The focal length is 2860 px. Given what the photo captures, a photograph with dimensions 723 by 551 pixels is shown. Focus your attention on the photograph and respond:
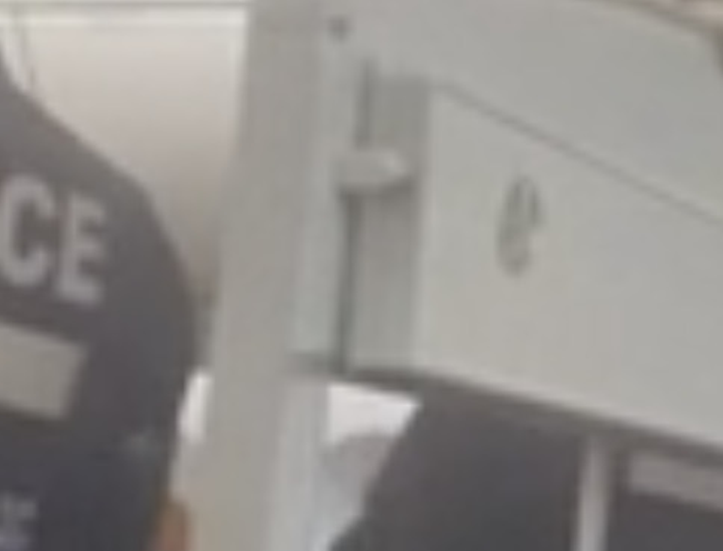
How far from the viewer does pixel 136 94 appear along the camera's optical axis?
3905 millimetres

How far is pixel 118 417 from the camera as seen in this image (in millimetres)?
1889

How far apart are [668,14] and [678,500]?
1.11 ft

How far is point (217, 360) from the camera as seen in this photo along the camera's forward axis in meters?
1.45

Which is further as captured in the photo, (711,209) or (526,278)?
(711,209)

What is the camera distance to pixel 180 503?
7.38 feet

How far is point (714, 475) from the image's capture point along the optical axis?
2.03 metres

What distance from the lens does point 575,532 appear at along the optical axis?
1814 millimetres

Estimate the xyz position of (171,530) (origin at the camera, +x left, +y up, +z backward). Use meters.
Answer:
(0.15, -0.21, -2.32)

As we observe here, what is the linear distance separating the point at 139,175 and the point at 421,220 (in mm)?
2332

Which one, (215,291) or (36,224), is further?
(36,224)

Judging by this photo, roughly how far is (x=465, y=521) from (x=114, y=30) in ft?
6.74

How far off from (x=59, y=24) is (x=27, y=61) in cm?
13

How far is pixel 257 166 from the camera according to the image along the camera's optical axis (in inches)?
57.3

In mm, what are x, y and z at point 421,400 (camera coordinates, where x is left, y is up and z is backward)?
(-33, -70, -1591)

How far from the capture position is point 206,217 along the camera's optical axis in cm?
360

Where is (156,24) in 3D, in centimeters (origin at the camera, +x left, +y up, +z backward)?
(28, 34, -386)

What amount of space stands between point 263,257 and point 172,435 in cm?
54

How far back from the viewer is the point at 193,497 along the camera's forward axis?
60.4 inches

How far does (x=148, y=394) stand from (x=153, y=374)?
1 cm
